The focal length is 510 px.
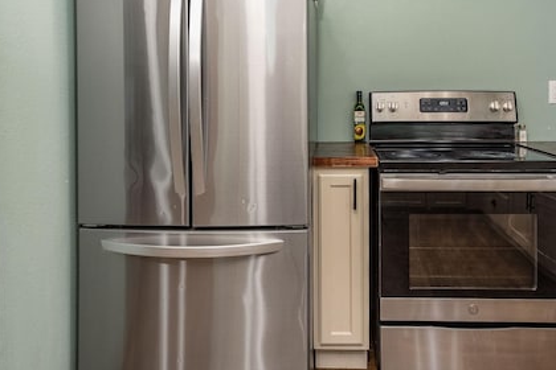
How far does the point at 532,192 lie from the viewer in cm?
187

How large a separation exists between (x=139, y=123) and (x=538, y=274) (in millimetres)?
1595

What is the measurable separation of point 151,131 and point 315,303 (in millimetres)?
962

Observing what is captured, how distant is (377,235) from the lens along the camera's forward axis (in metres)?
2.05

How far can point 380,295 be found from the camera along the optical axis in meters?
2.03

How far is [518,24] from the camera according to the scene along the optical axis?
8.13 ft

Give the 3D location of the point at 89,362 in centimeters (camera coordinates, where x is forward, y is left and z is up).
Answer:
(192, 66, -62)

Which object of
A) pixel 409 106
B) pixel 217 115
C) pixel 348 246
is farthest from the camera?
pixel 409 106

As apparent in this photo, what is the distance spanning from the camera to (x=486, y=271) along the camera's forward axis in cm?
196

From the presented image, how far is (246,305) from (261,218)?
31cm

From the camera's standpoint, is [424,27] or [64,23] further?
[424,27]

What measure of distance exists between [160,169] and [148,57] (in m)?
0.39

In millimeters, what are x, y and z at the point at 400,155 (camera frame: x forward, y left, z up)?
(2152, -528, 128)

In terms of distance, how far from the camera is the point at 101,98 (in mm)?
1805

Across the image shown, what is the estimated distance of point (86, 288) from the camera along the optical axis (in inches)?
74.5

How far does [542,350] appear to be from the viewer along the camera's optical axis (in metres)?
1.97

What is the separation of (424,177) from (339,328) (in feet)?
2.39

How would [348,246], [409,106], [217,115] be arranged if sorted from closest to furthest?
1. [217,115]
2. [348,246]
3. [409,106]

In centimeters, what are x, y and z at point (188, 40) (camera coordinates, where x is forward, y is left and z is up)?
(171, 30, 49)

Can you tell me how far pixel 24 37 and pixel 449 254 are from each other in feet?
5.38

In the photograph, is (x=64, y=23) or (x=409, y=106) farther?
(x=409, y=106)

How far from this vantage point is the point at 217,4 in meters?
1.71

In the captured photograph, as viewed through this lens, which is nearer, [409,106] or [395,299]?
[395,299]
